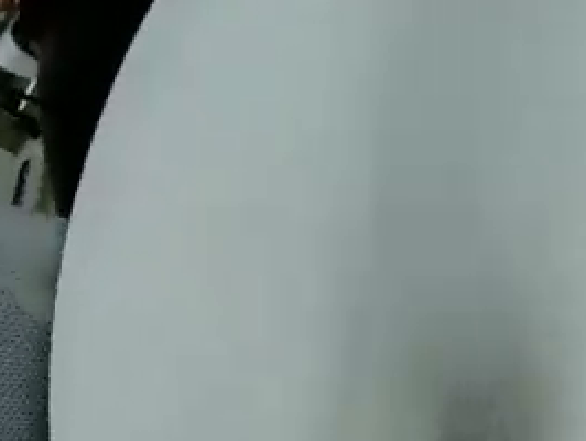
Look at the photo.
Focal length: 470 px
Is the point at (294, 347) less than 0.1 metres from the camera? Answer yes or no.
no
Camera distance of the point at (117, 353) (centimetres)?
About 20.0 centimetres from the camera.
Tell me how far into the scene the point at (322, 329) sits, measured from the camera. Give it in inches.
Its depth is about 6.3 inches.
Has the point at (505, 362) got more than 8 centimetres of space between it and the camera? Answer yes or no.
yes
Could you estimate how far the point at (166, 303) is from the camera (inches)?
About 7.7 inches.
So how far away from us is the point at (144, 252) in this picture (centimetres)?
About 20.9 centimetres.
